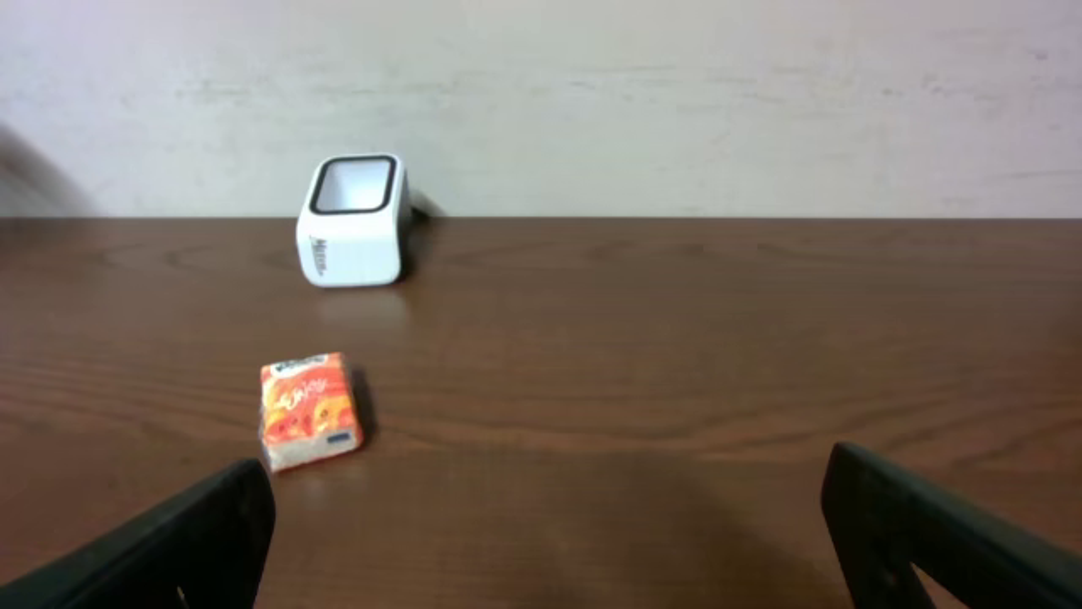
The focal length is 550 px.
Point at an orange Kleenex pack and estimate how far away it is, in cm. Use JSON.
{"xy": [310, 428], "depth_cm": 30.8}
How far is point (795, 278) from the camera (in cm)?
48.1
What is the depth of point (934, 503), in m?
0.069
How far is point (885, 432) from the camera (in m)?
0.323
